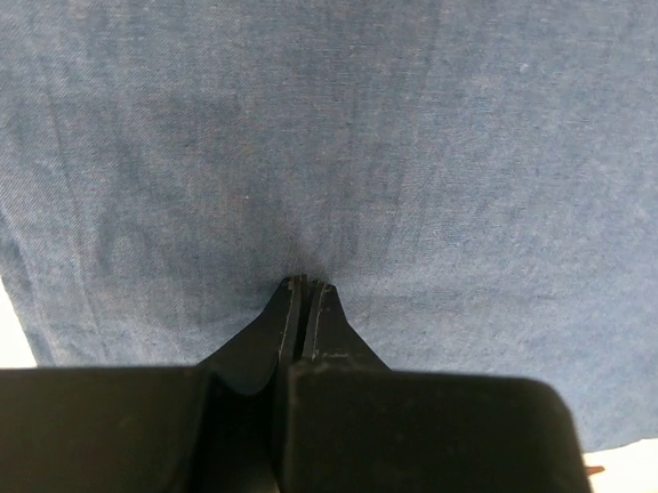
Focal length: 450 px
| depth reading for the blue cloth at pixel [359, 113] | 4.5 inches |
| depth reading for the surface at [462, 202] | 5.4 inches |
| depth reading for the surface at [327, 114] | 4.4 inches |
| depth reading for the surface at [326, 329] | 4.0 inches |
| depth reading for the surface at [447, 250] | 5.9 inches |
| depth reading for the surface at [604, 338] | 8.1 inches |
